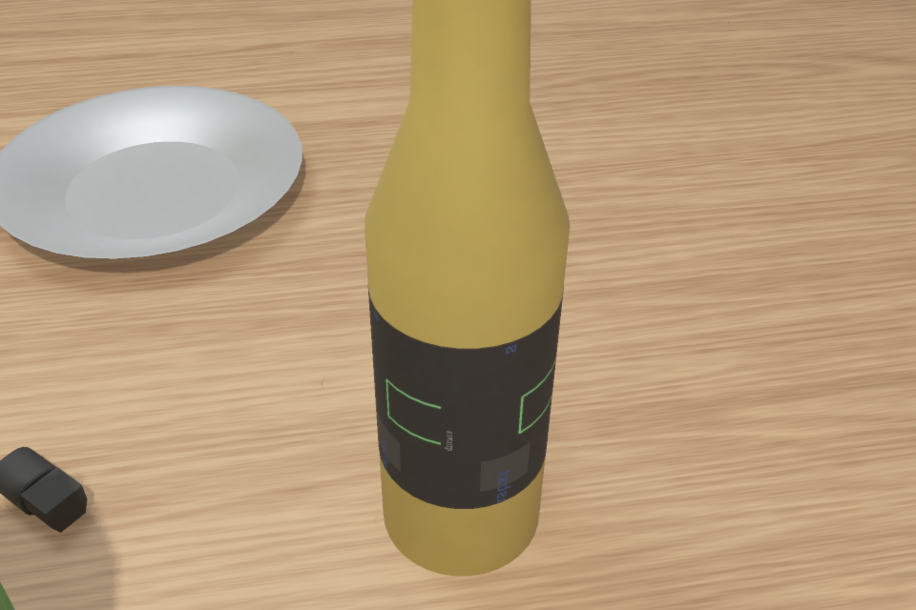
distance point (819, 41) to the plug seen at (41, 489): 56 centimetres
estimated depth of the plug seen at (41, 489): 37 centimetres
lens-to-plate seen at (146, 172) distance: 54 centimetres
point (819, 41) z-depth: 68 centimetres
farther from camera (point (403, 254) vs point (194, 149)): Point (194, 149)
